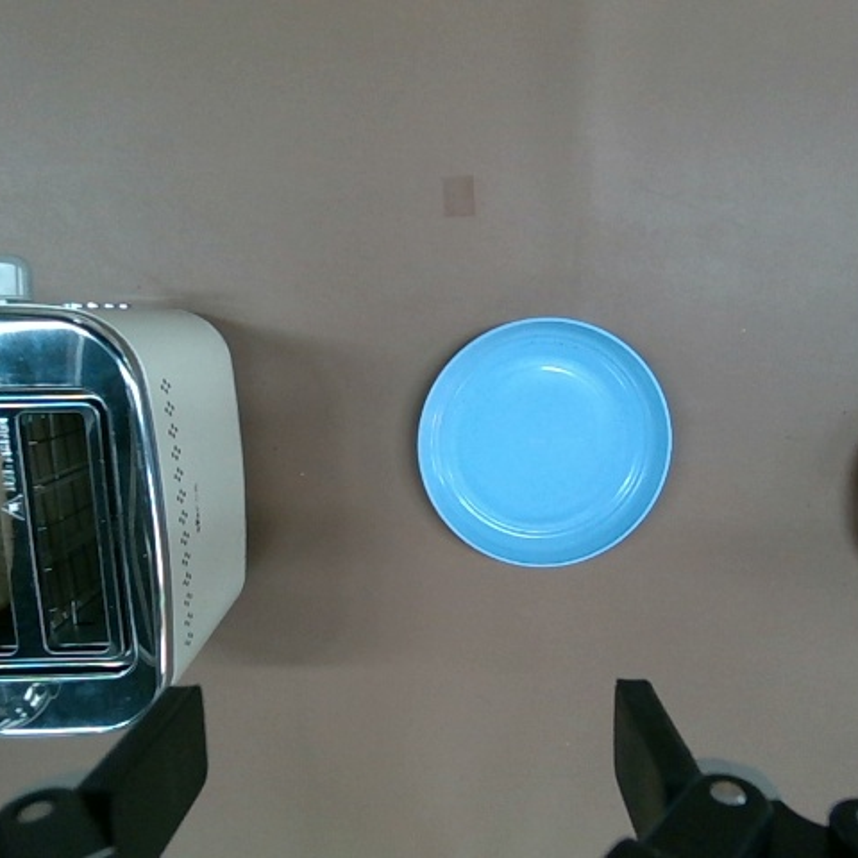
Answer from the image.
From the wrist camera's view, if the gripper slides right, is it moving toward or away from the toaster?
away from

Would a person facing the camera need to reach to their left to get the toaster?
no

